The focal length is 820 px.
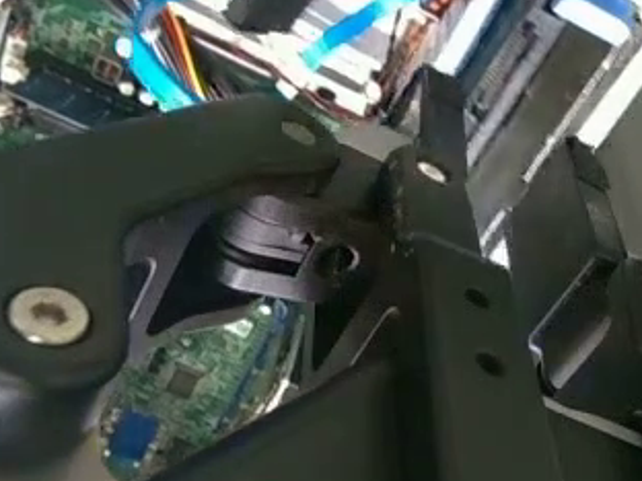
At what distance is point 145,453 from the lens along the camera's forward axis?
0.483 metres

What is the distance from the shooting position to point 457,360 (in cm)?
8.2

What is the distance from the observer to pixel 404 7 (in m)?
0.267

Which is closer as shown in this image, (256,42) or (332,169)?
(332,169)

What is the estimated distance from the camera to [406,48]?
0.268m

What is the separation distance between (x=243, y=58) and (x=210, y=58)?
1.2 cm

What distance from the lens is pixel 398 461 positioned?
78 millimetres

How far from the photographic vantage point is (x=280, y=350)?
39.8cm

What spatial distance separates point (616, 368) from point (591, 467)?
2.6cm

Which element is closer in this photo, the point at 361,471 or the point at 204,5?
the point at 361,471

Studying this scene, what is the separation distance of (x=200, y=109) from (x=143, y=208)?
0.083 ft

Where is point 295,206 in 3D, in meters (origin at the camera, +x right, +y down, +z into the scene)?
(-0.003, -0.005, 0.112)

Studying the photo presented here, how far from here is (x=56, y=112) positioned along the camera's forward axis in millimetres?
340

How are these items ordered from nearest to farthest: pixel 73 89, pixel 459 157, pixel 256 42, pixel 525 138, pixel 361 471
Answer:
pixel 361 471, pixel 459 157, pixel 525 138, pixel 256 42, pixel 73 89

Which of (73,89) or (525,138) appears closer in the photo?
(525,138)

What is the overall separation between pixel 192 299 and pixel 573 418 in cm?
4.9

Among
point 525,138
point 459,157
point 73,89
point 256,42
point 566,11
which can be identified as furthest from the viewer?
point 73,89

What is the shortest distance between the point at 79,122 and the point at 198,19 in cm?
7.4

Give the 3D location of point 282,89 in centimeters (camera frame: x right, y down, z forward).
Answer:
(-1.3, -5.5, 30.1)

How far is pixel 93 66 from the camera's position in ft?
1.170

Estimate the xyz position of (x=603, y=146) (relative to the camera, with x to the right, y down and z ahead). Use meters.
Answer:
(0.124, -0.041, 0.343)

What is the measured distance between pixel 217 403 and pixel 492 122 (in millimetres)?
314

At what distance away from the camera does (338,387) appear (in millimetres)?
84
